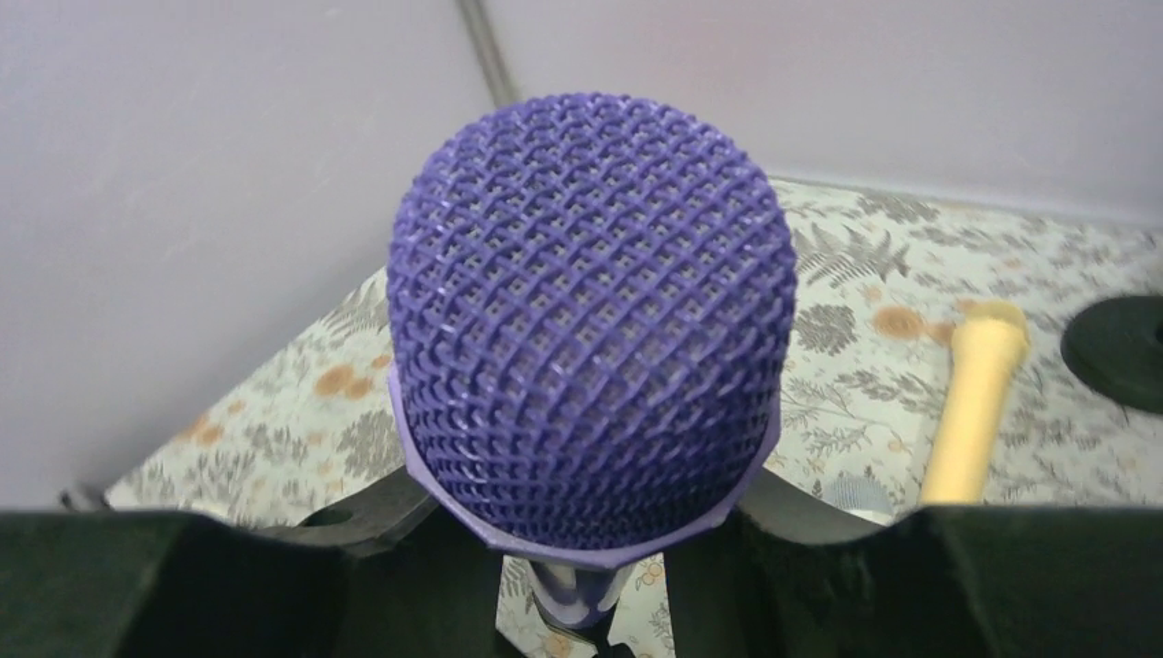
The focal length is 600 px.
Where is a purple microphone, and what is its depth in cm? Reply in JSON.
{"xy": [591, 257], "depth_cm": 6.5}
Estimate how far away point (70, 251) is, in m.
0.563
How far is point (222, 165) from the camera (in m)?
0.643
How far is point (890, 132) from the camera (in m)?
0.610
